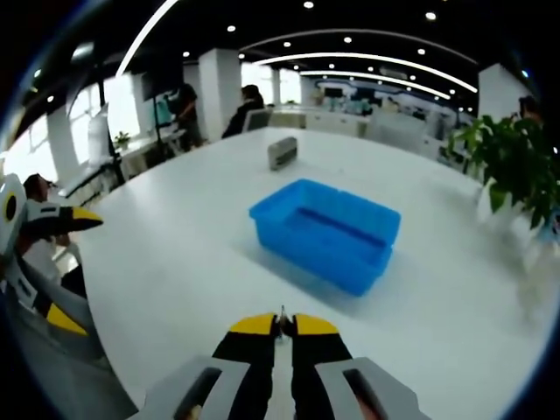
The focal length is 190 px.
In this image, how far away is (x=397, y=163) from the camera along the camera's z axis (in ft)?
1.839

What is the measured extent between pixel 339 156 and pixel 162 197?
54.6cm

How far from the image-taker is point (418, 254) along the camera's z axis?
8.87 inches

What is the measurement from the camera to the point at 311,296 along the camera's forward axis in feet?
0.623

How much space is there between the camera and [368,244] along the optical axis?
0.244 meters

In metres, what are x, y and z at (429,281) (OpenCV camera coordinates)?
(0.199, 0.079, 0.185)

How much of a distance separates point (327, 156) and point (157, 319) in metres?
0.607

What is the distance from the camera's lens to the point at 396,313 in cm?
15.9

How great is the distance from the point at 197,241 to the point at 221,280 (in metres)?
0.090

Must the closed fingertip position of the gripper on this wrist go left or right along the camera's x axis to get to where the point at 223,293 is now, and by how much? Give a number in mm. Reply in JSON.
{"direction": "left", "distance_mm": 71}

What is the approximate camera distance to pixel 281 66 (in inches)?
160.59

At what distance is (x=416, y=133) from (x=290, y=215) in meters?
1.440

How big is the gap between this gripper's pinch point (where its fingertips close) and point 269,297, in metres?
0.069

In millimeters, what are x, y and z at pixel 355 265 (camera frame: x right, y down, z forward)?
(67, 39, 159)

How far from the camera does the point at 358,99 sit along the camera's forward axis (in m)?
3.922

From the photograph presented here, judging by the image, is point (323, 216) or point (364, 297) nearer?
point (364, 297)

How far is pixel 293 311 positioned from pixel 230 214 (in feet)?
0.664

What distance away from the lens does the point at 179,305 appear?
0.571ft

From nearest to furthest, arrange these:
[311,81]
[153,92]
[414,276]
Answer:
[414,276] < [153,92] < [311,81]

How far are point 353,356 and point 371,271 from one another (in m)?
0.084

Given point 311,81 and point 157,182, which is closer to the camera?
point 157,182

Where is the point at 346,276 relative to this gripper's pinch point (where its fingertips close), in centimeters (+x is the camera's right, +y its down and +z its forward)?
(6.0, -0.8, 5.0)

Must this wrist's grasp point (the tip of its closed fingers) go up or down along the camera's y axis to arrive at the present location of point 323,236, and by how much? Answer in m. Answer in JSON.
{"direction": "up", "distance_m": 0.042}

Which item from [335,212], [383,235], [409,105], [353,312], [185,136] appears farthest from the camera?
[409,105]

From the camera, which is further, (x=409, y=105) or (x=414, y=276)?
(x=409, y=105)

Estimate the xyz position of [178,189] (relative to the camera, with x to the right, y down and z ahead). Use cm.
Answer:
(-26.5, -8.5, 41.3)

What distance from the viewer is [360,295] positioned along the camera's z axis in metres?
0.179
